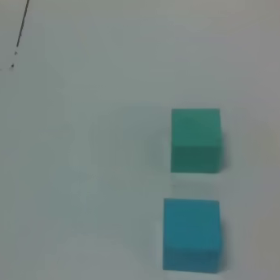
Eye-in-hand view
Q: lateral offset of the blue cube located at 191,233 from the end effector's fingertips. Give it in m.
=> Right by 0.090 m.
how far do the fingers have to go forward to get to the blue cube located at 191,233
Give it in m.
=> 0.207 m.
